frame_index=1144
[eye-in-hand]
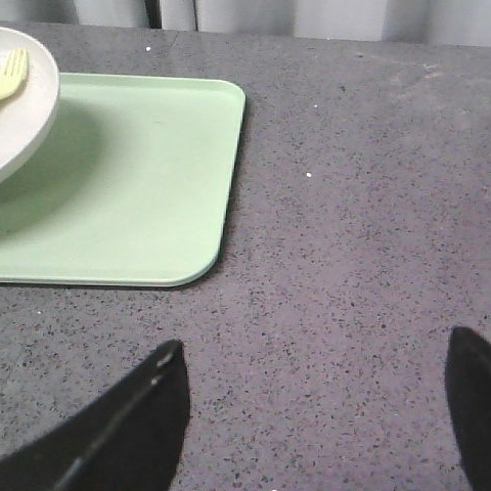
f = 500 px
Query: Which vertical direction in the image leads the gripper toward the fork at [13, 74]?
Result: Up
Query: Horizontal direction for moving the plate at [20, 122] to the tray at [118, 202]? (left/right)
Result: Right
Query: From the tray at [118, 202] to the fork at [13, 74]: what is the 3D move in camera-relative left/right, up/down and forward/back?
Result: Left 8.9 cm, up 10.7 cm and forward 0.7 cm
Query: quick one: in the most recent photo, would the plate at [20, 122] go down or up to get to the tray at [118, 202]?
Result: Down
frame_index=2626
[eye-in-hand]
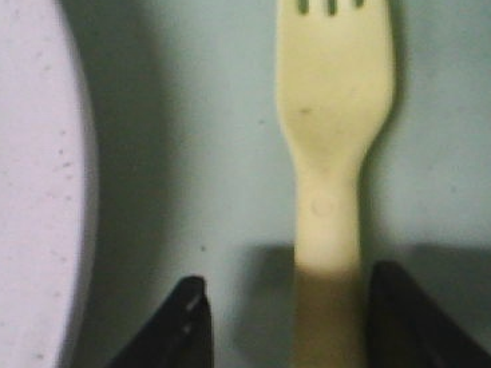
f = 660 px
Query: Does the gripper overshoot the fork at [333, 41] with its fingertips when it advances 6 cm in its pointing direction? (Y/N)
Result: Y
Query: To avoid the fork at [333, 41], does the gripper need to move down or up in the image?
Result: Down
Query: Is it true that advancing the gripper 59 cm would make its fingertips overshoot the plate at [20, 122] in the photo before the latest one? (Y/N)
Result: Y
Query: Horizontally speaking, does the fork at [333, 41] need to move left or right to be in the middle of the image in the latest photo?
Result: Left
